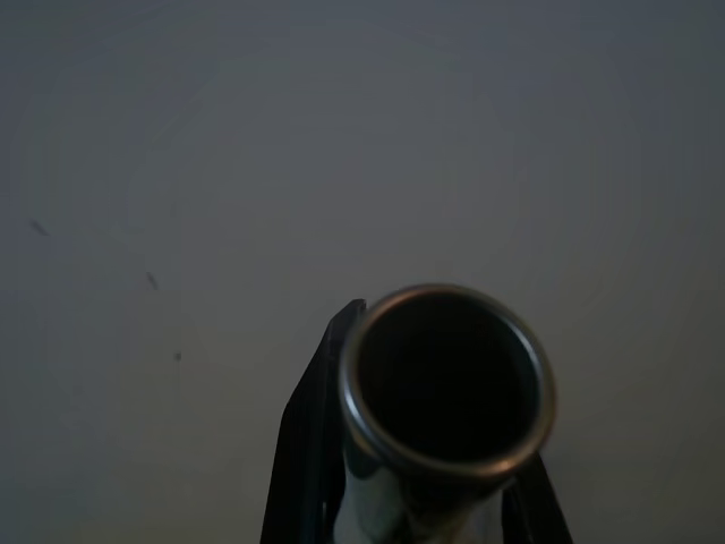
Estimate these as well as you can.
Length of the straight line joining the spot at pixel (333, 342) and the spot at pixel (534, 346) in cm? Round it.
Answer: 3 centimetres.
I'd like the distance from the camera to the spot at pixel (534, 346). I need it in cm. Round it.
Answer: 6 centimetres.
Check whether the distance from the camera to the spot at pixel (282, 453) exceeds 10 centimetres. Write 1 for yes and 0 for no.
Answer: 0
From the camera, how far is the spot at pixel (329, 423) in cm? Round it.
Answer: 7 centimetres.
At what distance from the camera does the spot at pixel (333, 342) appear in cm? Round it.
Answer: 8 centimetres.
